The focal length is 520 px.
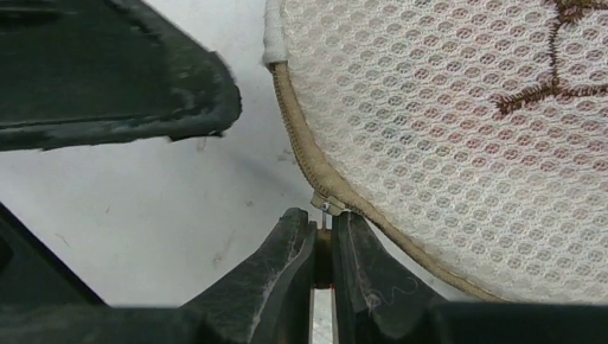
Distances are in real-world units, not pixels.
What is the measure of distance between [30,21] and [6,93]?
0.013 m

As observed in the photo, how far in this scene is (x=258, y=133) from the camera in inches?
11.87

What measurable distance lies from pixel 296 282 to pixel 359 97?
0.063 meters

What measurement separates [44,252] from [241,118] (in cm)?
15.6

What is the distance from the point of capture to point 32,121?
0.094 meters

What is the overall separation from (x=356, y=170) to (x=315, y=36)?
42mm

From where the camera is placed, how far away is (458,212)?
0.451ft

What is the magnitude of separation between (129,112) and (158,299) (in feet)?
0.728

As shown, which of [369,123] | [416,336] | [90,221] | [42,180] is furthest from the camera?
[42,180]

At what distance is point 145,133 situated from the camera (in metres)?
0.098

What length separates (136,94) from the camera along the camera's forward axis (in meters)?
0.097

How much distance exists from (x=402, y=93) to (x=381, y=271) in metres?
0.064

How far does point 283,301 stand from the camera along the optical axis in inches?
3.32

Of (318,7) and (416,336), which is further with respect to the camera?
(318,7)

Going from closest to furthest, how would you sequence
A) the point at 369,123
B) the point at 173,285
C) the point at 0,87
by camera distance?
the point at 0,87
the point at 369,123
the point at 173,285

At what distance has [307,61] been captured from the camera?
0.148 m

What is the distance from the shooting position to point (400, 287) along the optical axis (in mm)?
87

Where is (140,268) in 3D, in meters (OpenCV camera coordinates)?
(-0.095, 0.056, 0.307)

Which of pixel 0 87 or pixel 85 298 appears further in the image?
pixel 85 298

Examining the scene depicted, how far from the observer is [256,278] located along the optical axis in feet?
0.305

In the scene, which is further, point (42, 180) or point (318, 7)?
point (42, 180)

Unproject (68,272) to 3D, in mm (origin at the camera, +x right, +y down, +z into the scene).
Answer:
(-145, 62, 326)

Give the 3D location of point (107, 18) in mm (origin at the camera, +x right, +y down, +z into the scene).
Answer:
(-36, -28, 96)
